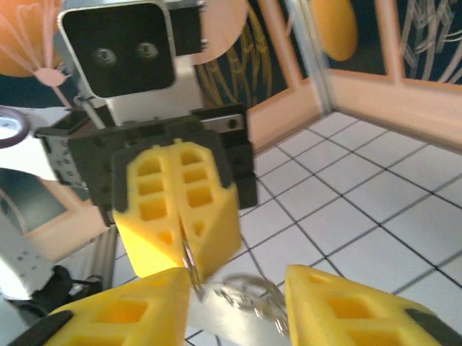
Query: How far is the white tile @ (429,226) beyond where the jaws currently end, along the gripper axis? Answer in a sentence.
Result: Only counting the approach direction, the white tile @ (429,226) is forward of the fingertip plane by 10.5 in.
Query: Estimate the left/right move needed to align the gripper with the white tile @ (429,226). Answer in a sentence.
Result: The left-right offset of the white tile @ (429,226) with respect to the end effector is 11.2 in right.
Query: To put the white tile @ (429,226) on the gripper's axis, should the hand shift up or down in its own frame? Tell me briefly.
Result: It's down in the gripper's frame.
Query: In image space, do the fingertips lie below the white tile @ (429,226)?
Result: Yes.
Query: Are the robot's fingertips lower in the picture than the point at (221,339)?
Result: No.
